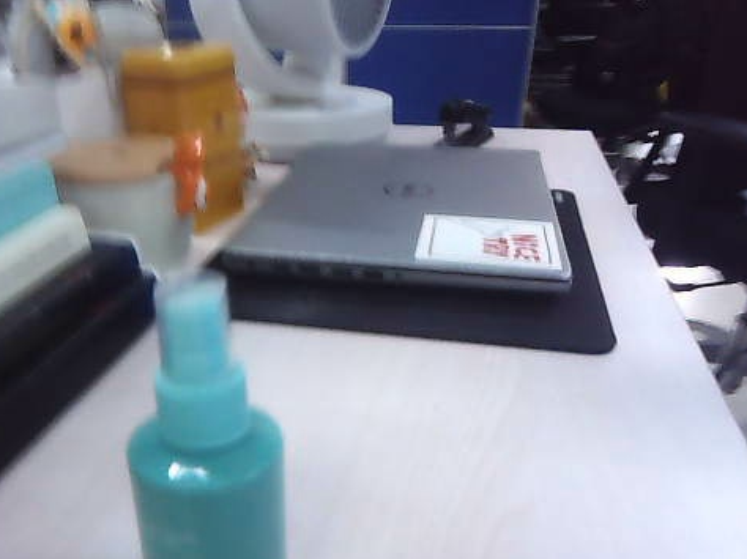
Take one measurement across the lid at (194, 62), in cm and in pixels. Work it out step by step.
Actual size ≈ 8.9 cm
Edges: (122, 62), (234, 62)
Size in the image = 234 - 122 = 112 px
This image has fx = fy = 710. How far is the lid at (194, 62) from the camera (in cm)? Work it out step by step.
Distance from the camera = focal length × actual size / size in the image = 710 × 8.9 / 112 = 56.4 cm
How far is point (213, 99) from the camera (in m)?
0.561
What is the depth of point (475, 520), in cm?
27.2
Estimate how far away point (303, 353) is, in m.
0.387
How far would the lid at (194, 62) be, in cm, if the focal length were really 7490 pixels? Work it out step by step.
Distance from the camera = focal length × actual size / size in the image = 7490 × 8.9 / 112 = 595.2 cm
